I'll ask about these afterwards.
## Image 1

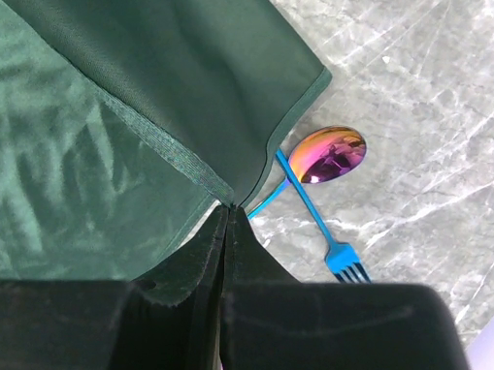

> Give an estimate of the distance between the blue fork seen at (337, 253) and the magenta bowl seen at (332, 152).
3.7 inches.
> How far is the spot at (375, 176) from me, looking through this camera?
11.2 inches.
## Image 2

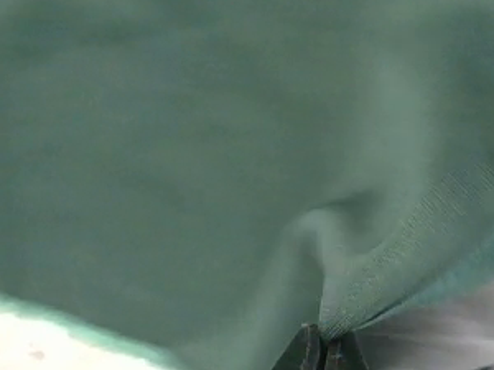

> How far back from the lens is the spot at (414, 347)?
8.9 inches.
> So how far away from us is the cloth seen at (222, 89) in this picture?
8.6 inches.
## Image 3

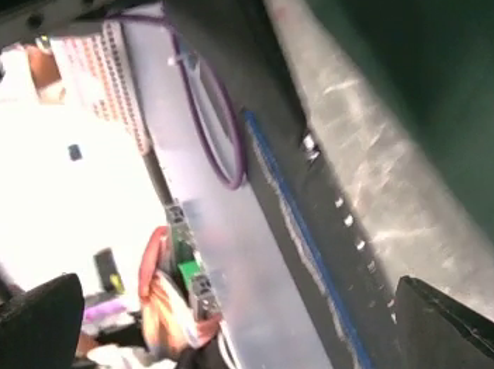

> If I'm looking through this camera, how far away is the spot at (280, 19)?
11.5 inches.
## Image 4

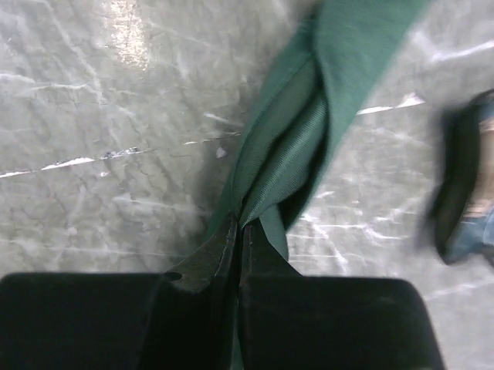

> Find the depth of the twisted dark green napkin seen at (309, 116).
5.6 inches.
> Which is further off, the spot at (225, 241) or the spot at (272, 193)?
The spot at (272, 193).
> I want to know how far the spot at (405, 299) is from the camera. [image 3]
5.4 inches.
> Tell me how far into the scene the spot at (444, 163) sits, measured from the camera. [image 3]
7.1 inches.
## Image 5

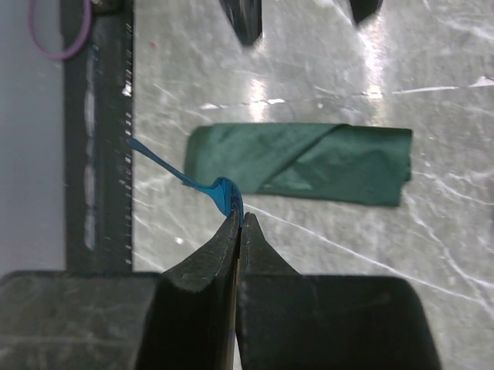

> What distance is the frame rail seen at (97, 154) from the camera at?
17.1 inches.
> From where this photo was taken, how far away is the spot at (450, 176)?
12.1 inches.
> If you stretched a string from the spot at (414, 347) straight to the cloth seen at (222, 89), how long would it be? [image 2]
4.4 inches.
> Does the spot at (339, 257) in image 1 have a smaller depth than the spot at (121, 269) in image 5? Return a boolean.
True
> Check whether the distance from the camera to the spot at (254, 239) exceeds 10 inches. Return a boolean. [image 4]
False
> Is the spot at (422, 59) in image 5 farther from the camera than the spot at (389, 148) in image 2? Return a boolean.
True
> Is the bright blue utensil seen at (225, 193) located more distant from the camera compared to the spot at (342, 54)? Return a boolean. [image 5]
False
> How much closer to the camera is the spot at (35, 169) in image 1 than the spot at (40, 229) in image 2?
1.9 inches.
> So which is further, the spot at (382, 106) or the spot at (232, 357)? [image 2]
The spot at (232, 357).
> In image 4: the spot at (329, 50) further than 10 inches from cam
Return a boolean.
False
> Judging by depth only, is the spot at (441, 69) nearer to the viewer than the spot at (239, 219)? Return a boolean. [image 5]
False
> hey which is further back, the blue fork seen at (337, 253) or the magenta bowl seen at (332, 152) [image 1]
The blue fork.
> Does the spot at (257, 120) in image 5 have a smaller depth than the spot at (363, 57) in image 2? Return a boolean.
False
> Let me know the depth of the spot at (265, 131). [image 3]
14.2 inches.
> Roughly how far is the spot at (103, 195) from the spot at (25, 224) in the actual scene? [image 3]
15.3 inches.
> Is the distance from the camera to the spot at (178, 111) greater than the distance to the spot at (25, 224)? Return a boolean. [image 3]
False
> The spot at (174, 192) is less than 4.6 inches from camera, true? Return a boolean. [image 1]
False
